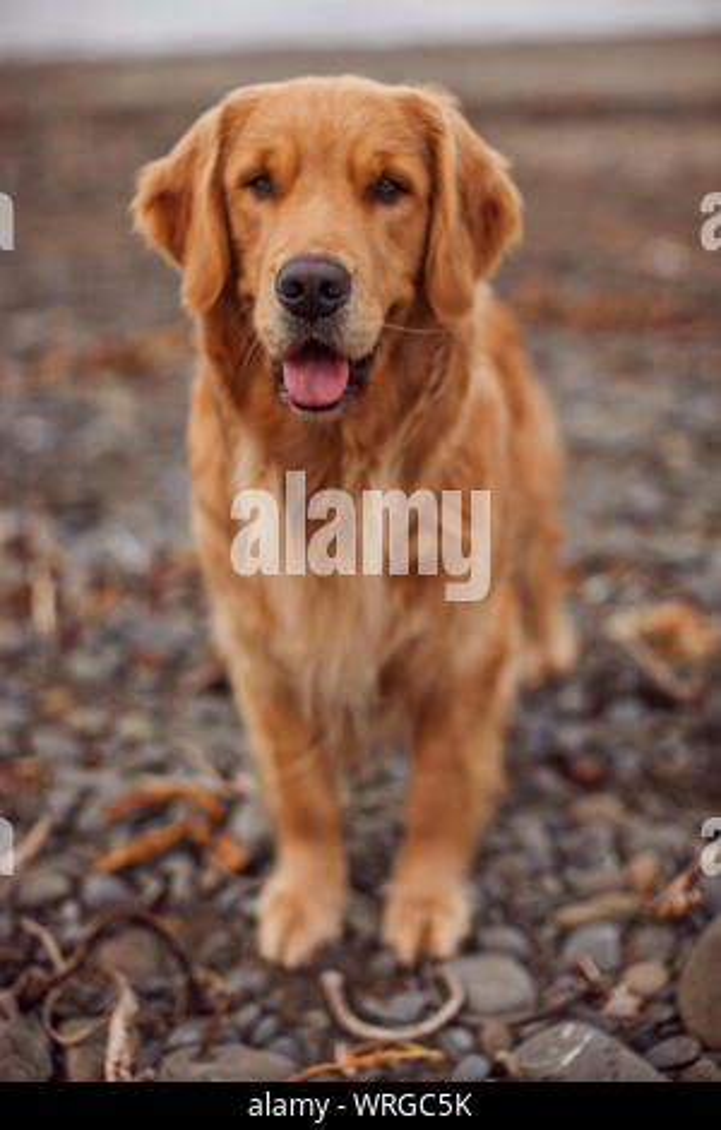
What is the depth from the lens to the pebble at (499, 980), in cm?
228.7
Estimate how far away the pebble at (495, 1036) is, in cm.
214.8
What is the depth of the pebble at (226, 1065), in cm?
207.0
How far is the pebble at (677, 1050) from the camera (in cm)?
204.5
